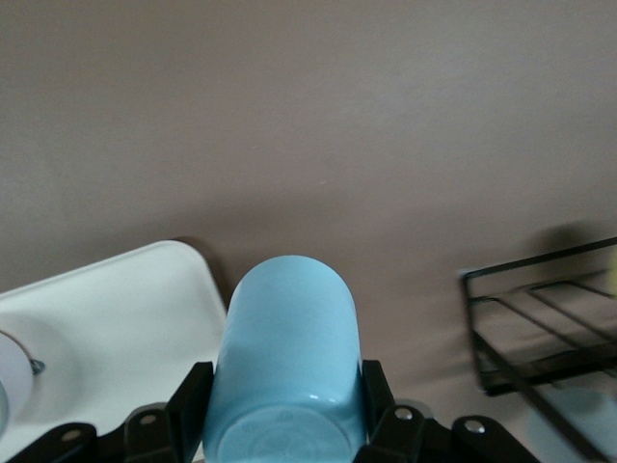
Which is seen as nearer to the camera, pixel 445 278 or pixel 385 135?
pixel 385 135

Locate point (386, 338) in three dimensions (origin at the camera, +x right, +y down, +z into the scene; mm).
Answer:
(74, 101, 368)

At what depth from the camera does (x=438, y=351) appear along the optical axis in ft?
1.223

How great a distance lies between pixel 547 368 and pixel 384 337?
6.71 inches

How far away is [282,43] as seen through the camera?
1.024 ft

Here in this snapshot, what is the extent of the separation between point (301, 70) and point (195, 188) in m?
0.138

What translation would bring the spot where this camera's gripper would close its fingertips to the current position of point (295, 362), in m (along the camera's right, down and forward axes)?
(0.005, -0.020, -0.039)

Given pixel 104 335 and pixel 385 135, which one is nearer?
pixel 385 135

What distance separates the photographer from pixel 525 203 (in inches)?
13.64

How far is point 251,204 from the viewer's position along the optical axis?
1.109 feet

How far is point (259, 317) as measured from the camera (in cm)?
14.9

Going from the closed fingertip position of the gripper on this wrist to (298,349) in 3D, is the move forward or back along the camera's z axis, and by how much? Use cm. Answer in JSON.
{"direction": "back", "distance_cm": 3.3}

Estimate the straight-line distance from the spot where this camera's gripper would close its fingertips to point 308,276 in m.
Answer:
0.046

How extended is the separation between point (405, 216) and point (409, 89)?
0.112 metres

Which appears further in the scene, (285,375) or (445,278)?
(445,278)

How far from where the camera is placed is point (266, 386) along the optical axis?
11.7 cm

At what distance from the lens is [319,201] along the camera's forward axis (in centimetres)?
34.0

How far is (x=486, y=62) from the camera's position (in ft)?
1.052

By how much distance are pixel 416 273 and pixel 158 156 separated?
25.9cm

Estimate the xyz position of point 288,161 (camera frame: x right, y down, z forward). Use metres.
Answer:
(-0.020, -0.066, 0.332)

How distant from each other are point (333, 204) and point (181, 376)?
22.5 centimetres

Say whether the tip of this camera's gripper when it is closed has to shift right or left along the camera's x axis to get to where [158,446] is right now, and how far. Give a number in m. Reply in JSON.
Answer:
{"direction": "left", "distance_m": 0.029}

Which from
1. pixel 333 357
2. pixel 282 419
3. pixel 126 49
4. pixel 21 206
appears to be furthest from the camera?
pixel 21 206

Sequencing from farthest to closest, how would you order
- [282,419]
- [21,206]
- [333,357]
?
1. [21,206]
2. [333,357]
3. [282,419]

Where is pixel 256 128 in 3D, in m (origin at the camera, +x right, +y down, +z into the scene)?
(-0.048, -0.093, 0.325)

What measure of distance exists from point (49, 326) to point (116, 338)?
6.2 cm

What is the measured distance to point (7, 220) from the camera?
1.091 ft
